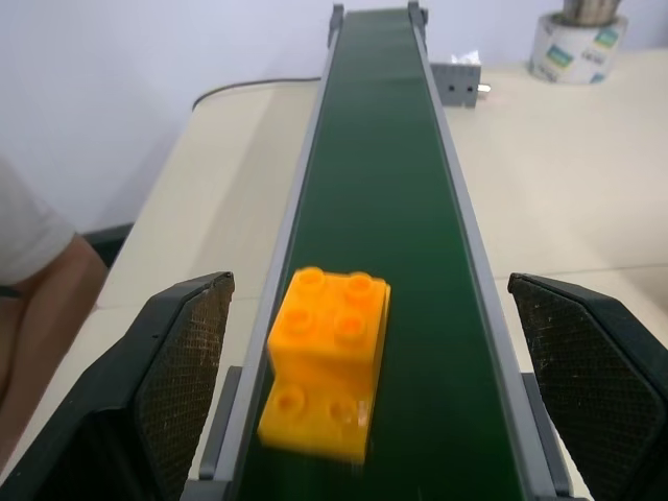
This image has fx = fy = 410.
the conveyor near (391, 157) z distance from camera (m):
0.229
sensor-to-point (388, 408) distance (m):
0.116
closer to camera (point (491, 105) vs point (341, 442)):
point (341, 442)
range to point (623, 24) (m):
0.459
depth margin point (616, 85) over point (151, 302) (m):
0.391
